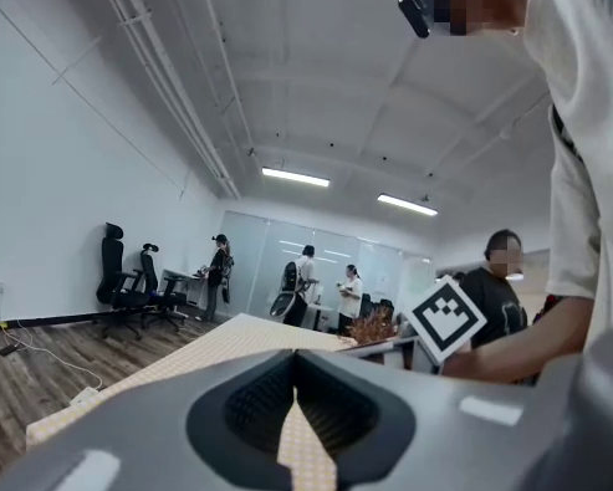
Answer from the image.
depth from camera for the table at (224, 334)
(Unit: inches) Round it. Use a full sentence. From the viewpoint of this photo, the table at (224, 334) is 28 in away.
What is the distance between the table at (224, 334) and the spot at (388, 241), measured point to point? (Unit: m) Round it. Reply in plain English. Straight-line distance, the table at (224, 334) to the spot at (388, 241): 4.22 m.
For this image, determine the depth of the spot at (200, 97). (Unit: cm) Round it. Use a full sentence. The range from the camera to the spot at (200, 97) is 224 cm.
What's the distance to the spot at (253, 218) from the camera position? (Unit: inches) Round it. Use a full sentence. The camera sees the spot at (253, 218) at a depth of 160 in.
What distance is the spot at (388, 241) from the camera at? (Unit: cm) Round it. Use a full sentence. Seen from the camera, the spot at (388, 241) lies at a depth of 424 cm.
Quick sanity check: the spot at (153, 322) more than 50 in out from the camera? yep
